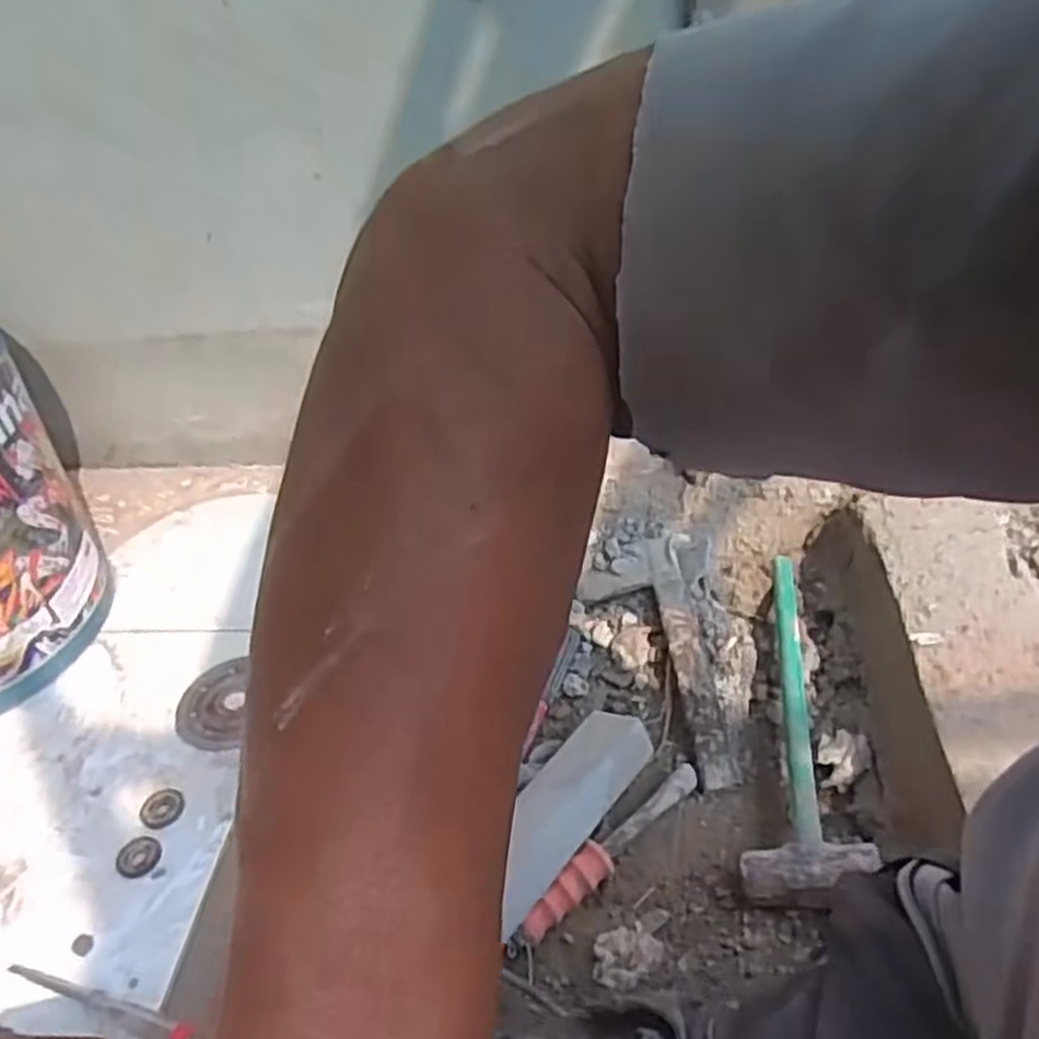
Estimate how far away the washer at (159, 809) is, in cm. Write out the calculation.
Edge pixels: (140, 808), (184, 808)
Physical size ~ 3.3 cm
Apparent size = 184 - 140 = 44 px
Focal length ~ 830 px
Depth = focal length * physical size / apparent size = 830 * 3.3 / 44 = 62.2 cm
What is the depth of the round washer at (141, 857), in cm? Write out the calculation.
Edge pixels: (115, 858), (160, 858)
Physical size ~ 3.2 cm
Apparent size = 160 - 115 = 45 px
Depth = focal length * physical size / apparent size = 830 * 3.2 / 45 = 59.0 cm
